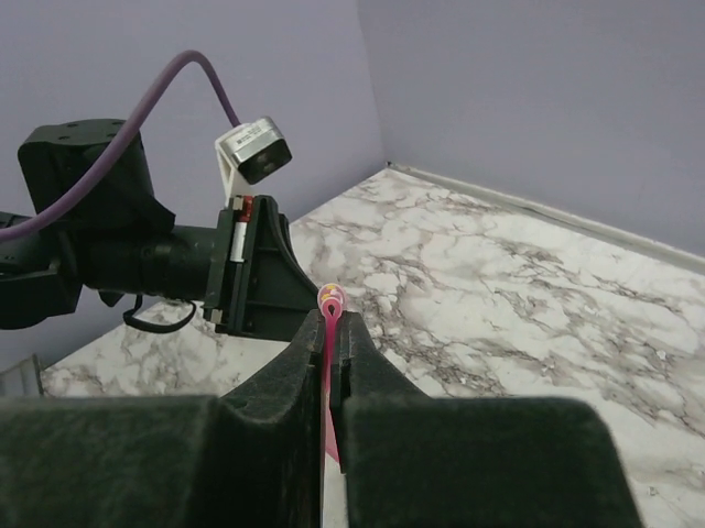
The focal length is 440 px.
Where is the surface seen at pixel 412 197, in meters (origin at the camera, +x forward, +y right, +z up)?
(0.793, 0.106, 0.125)

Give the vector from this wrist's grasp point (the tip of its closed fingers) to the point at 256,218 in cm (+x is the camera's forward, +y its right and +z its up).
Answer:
(14.9, -6.1, 5.1)

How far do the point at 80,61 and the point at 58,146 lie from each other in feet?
1.335

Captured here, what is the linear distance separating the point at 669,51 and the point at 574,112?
127 mm

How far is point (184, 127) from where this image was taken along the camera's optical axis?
0.669 m

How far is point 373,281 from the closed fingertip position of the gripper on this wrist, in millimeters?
486

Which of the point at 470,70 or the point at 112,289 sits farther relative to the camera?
the point at 470,70

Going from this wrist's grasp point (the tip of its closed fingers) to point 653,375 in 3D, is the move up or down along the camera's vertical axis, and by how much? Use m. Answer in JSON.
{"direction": "down", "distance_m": 0.092}

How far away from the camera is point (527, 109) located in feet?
2.072

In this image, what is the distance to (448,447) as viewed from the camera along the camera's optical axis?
32 mm

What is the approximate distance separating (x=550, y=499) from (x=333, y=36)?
0.859 meters

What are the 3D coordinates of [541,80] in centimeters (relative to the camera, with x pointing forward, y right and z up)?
(59.0, 25.7, 25.5)

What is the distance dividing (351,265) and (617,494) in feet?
2.112

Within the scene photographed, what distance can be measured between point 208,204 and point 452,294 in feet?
1.432

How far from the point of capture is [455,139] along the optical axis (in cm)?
77.2

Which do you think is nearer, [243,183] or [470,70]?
[243,183]

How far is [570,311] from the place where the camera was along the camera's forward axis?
513 millimetres

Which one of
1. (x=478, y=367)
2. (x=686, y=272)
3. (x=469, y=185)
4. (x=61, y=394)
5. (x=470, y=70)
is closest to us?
(x=478, y=367)

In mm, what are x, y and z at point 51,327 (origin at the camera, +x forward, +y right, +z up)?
(668, -472, -95)

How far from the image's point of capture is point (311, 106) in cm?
79.8

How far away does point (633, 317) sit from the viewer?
0.489 metres

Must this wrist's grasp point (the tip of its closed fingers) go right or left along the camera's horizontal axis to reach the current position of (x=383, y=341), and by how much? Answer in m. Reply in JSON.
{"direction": "right", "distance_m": 0.043}

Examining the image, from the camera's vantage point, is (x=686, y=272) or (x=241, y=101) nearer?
(x=686, y=272)

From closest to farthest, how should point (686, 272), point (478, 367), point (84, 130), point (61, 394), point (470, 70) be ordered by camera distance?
point (84, 130)
point (478, 367)
point (686, 272)
point (61, 394)
point (470, 70)

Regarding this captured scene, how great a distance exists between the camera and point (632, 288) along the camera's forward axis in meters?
0.522

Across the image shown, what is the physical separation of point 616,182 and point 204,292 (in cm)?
55.7

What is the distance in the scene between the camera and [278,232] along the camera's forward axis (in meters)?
0.304
